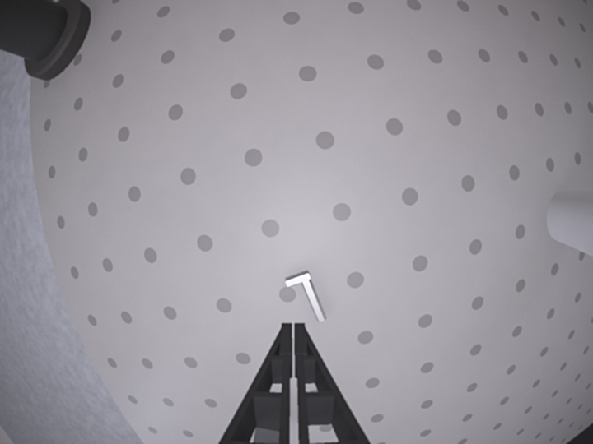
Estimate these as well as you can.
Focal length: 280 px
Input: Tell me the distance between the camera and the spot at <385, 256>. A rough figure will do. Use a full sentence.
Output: The spot at <385, 256> has a depth from the camera of 19 cm.
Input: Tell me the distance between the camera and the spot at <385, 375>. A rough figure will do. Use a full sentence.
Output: From the viewpoint of this photo, the spot at <385, 375> is 20 cm away.
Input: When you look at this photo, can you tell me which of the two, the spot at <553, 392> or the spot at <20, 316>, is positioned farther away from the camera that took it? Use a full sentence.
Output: Between the spot at <553, 392> and the spot at <20, 316>, the greater distance from the camera belongs to the spot at <20, 316>.
